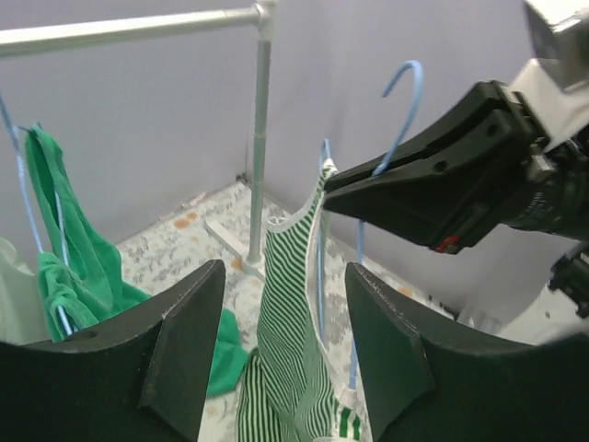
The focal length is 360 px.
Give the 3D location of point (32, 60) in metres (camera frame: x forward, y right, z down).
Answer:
(0.568, -0.406, -0.261)

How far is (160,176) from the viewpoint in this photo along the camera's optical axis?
0.905m

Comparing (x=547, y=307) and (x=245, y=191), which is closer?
(x=547, y=307)

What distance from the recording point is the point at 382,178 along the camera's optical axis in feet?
0.774

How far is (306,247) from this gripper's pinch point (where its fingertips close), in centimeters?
11.5

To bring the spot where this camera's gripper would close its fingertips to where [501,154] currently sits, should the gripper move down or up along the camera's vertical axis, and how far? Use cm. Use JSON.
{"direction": "up", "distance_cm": 5.6}

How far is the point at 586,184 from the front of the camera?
219 mm

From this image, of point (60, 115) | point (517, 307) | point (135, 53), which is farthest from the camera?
point (517, 307)

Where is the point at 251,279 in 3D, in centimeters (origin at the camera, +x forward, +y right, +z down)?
(84.6, -8.3, 12.9)

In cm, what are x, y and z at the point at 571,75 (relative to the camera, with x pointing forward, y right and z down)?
(17.3, 13.8, -7.2)

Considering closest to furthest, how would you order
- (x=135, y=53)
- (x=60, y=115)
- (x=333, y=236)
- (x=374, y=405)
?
(x=374, y=405) → (x=60, y=115) → (x=135, y=53) → (x=333, y=236)

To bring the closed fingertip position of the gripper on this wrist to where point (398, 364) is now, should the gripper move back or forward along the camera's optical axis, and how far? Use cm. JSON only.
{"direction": "back", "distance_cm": 7.1}

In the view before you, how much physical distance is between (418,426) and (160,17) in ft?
1.467

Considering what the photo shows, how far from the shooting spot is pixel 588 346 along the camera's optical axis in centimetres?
3.5

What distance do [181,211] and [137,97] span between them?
1.091ft

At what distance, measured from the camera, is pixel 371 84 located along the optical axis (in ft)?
2.572

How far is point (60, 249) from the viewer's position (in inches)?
19.14

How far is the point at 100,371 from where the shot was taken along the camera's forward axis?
0.052 metres

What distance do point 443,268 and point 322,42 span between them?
1.974 ft

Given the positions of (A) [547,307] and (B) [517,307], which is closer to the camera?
(A) [547,307]

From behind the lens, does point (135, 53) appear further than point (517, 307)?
No

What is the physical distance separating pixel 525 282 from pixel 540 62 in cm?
71.4

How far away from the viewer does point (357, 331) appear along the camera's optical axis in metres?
0.122

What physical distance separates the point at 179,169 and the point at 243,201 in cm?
20.6

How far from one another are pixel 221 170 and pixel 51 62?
53.8 cm

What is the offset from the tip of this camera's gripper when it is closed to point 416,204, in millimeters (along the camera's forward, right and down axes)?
(90, 87, -31)

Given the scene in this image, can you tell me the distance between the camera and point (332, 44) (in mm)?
799
